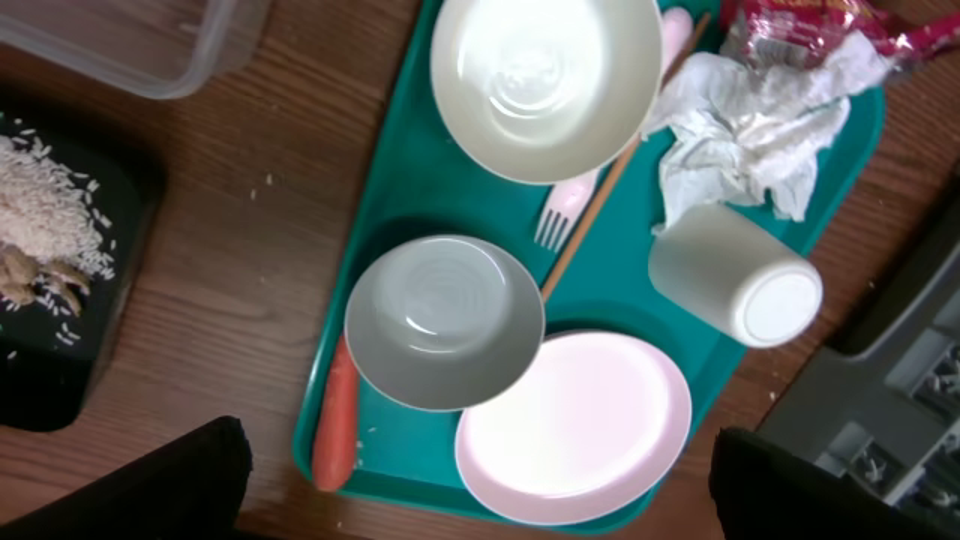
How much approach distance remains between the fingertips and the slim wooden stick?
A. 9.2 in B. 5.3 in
A. 9.2 in
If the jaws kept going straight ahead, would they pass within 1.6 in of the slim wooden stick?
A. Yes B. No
B. No
